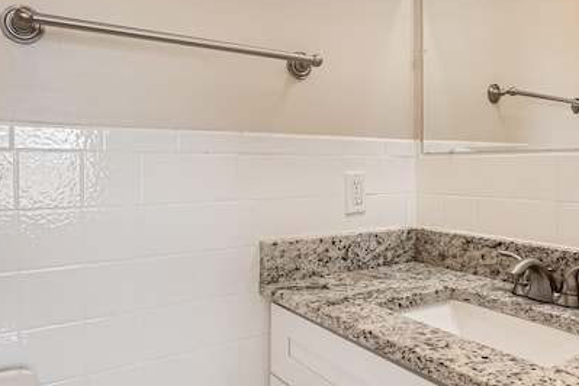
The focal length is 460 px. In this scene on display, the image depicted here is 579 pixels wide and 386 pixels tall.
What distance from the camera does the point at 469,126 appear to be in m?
1.27

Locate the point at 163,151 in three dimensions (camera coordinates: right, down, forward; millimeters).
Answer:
(-259, -88, 990)

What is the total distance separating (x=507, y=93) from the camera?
3.93 feet

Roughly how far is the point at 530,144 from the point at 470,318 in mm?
452

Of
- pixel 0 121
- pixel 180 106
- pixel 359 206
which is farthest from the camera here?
pixel 359 206

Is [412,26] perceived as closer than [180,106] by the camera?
No

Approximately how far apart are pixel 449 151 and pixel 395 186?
0.18 m

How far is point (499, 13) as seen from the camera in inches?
48.0

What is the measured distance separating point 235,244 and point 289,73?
1.43 feet

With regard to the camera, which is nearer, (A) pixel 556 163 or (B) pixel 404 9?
(A) pixel 556 163

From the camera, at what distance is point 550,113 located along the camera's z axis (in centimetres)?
108

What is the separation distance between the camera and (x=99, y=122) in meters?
0.94

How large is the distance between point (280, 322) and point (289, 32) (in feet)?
2.29

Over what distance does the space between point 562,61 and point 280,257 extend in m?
0.84

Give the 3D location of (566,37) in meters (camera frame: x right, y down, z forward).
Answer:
(0.68, -0.38, 1.07)

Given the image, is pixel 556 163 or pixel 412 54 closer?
pixel 556 163

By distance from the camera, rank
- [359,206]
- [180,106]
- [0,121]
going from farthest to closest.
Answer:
[359,206]
[180,106]
[0,121]

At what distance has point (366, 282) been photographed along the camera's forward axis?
112 cm

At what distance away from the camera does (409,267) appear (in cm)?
127

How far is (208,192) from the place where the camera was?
1.04 meters

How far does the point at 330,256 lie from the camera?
1197 mm

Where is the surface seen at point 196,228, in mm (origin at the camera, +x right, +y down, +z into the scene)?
(-197, 76, 1033)

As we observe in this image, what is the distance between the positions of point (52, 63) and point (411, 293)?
0.86 m
